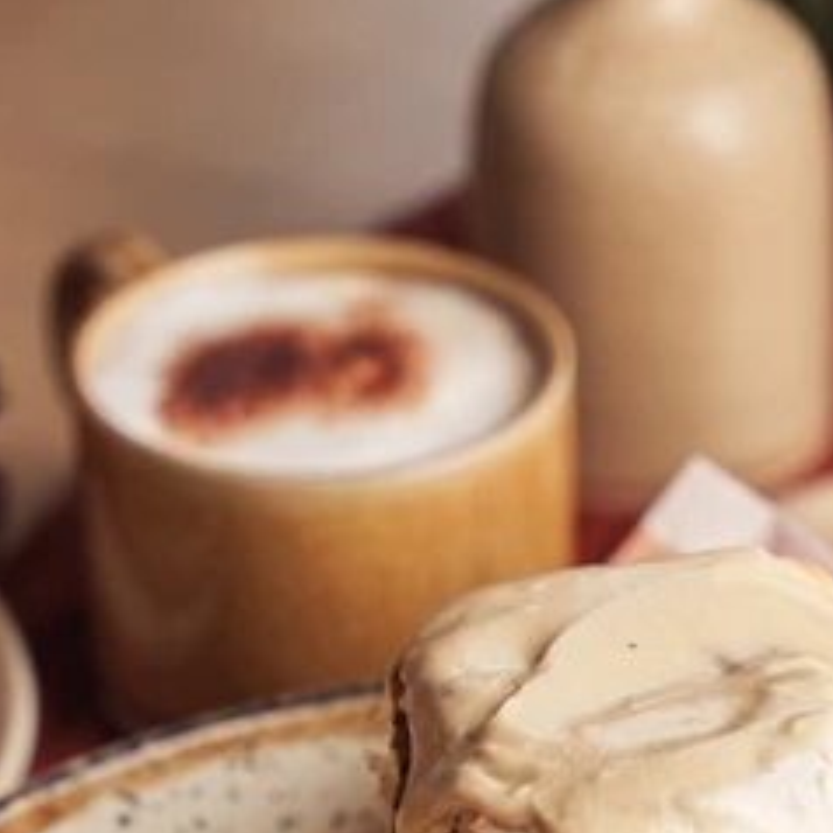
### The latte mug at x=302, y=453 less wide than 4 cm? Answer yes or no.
No.

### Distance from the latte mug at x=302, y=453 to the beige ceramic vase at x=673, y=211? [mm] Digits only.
103

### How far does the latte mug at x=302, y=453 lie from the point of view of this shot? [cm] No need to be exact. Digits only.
95

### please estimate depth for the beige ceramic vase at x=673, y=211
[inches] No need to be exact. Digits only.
40

